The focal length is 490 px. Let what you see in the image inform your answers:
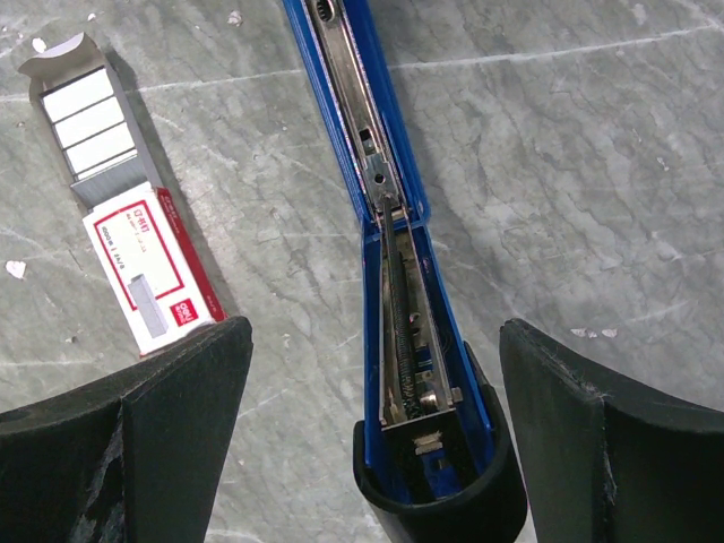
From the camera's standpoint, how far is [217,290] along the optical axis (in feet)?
0.781

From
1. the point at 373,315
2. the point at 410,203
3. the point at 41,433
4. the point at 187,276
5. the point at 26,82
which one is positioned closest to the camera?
the point at 41,433

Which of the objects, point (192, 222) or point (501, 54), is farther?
point (192, 222)

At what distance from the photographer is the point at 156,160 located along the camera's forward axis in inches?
9.34

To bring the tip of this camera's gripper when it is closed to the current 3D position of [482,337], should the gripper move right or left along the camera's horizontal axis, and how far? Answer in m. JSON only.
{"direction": "right", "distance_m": 0.052}

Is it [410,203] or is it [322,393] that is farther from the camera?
[322,393]

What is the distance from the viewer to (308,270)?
233 millimetres

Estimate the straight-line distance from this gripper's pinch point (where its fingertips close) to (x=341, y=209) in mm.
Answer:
93

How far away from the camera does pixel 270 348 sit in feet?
0.779

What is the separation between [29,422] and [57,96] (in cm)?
21.2

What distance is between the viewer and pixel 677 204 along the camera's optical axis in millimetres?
211

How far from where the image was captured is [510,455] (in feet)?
0.283

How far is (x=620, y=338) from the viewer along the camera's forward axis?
21.8 centimetres

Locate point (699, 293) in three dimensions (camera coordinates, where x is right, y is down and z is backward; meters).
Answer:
(0.154, 0.010, -0.213)

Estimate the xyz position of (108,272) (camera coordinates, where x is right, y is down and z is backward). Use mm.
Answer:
(-112, 0, -224)

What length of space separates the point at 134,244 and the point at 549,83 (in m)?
0.198

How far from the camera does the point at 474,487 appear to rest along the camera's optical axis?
0.080 meters

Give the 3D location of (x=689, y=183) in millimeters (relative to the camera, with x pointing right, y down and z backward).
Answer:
(148, -40, -210)

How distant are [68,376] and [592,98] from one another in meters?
0.282

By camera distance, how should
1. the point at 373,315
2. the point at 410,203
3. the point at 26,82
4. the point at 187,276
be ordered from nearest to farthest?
the point at 373,315 < the point at 410,203 < the point at 187,276 < the point at 26,82

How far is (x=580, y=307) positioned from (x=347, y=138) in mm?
129

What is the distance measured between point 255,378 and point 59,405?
0.513 ft

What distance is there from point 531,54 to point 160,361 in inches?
7.78

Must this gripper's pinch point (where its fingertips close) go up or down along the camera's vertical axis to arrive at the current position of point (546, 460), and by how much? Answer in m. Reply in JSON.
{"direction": "down", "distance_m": 0.023}

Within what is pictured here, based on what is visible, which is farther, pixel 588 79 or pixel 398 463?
pixel 588 79

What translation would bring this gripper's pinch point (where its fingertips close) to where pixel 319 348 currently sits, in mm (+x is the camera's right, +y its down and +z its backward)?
(-24, 19, -85)

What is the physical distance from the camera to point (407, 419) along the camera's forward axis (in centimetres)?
8.9
